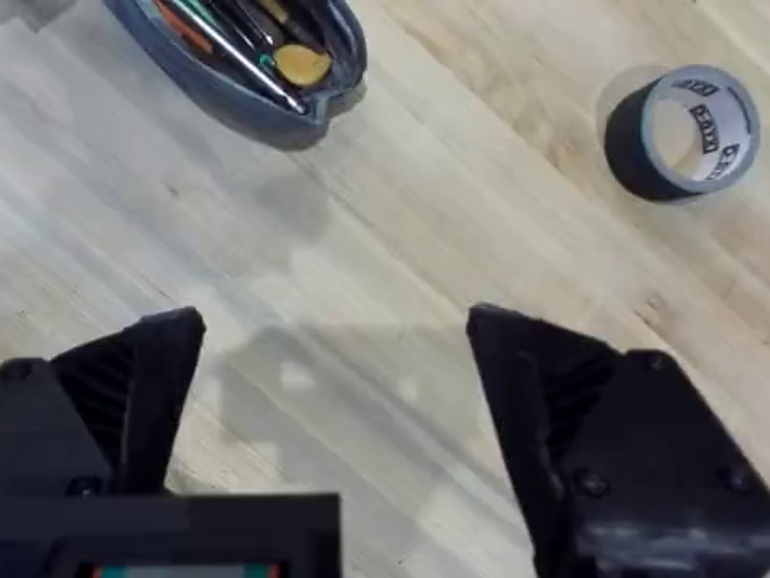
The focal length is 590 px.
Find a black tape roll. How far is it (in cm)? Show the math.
Pixel: (703, 89)
Edges: (662, 78), (701, 193)
Apparent size = √((701 − 662)² + (193 − 78)²) = 121 px
True size ≈ 8.8 cm
Depth = focal length × true size / apparent size = 590 × 8.8 / 121 = 42.9 cm
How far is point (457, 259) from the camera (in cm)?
45.6
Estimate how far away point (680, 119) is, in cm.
47.4
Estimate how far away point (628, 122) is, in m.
0.440
